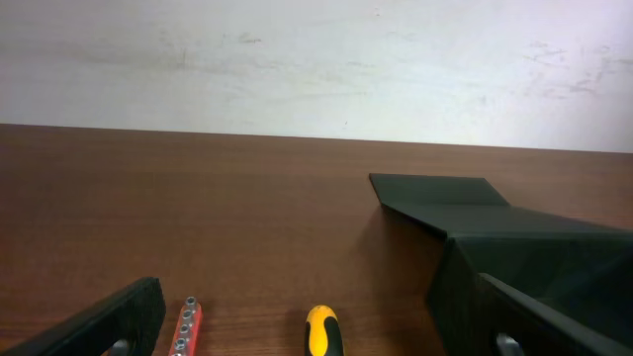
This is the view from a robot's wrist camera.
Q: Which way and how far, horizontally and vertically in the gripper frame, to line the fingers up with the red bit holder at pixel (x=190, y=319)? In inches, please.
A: left 4.0 and down 5.5
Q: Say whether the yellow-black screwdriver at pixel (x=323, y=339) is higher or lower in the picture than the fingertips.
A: lower
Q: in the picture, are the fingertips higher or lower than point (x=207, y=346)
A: higher
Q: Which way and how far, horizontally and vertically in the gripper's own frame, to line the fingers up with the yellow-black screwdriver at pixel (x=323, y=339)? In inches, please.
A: right 0.2 and down 5.4
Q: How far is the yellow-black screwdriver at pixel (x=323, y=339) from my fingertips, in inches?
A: 6.4
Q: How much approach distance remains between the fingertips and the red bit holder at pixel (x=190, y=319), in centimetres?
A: 10.8
